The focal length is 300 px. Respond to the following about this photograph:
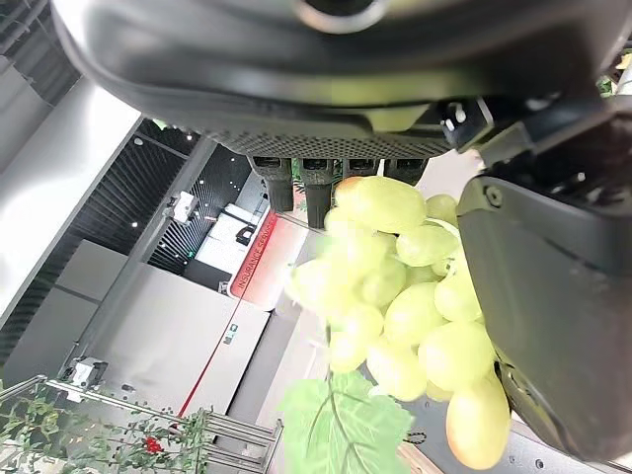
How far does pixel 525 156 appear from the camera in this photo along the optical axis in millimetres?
56

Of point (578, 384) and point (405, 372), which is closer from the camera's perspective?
point (578, 384)

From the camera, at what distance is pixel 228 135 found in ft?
0.242

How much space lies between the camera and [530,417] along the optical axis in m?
0.082

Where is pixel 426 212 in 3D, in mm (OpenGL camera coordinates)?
(31, 11, -99)

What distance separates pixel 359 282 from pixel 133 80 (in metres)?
0.087

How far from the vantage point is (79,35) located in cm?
5.0

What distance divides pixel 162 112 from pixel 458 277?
0.084 metres

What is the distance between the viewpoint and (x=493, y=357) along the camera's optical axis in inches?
3.35

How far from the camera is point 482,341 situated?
0.083 metres

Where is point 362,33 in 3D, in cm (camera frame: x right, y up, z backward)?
(0.5, 3.4, -4.8)

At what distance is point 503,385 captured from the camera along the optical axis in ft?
0.289

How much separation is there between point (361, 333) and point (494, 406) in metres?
0.046

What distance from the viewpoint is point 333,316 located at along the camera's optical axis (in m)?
0.116

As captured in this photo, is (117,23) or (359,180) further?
(359,180)

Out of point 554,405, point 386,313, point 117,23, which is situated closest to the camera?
point 117,23

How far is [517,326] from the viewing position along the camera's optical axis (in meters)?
0.067

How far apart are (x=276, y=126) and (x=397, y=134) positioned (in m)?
0.027

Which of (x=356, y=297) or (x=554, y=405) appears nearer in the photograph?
(x=554, y=405)

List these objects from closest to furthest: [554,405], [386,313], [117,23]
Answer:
1. [117,23]
2. [554,405]
3. [386,313]

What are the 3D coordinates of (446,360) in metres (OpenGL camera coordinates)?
(0.032, -0.032, -0.084)

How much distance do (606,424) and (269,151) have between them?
0.104m
